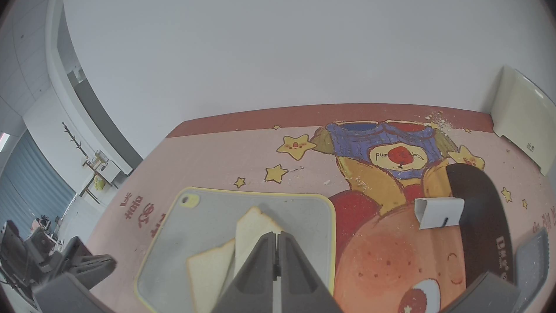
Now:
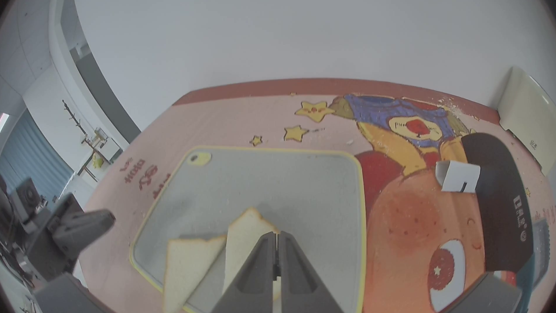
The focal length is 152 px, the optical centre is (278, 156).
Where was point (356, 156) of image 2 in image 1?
[330, 198]
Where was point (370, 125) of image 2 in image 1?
[350, 160]
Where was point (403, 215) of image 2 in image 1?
[375, 258]
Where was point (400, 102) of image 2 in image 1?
[383, 126]
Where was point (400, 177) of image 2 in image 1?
[376, 217]
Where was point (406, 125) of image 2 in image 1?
[388, 155]
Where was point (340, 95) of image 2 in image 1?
[322, 126]
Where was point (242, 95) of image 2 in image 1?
[229, 129]
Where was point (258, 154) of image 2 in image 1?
[241, 198]
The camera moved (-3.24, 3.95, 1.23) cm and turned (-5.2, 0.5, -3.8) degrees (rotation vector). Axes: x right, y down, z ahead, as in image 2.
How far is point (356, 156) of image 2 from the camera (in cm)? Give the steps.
Same point in image 1: (330, 198)
Lens distortion: small
Corrected for the turn = (330, 198) rotated by (5.2, -0.5, 3.8) degrees = (325, 187)
Shift in x = 325 − 356 = -31 px
Pixels from centre = 325 − 278 = 47 px
Depth = (focal length × move right − pixels from centre × move ahead) / shift = (152 × (-3.24) − 47 × 1.23) / (-31) = (-492.48 − 57.81) / (-31) = -550.29 / (-31) = 17.8 cm
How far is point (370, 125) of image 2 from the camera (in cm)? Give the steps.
Same point in image 1: (350, 160)
Lens distortion: too large to triangulate
Estimated depth ≈ 20.5 cm
